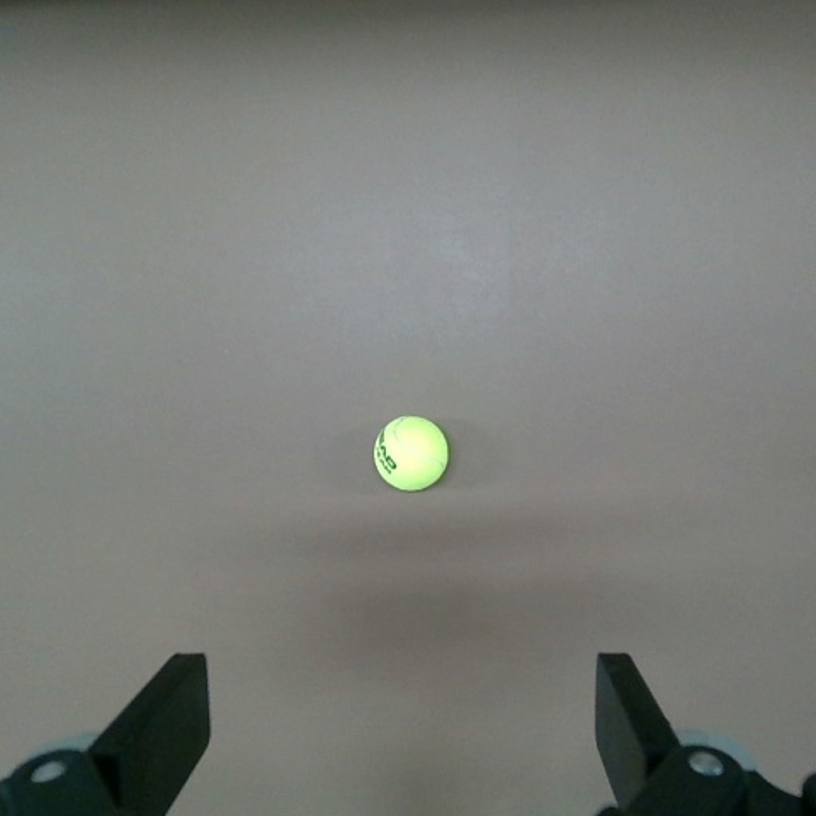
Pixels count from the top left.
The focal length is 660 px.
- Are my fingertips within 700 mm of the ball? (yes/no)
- yes
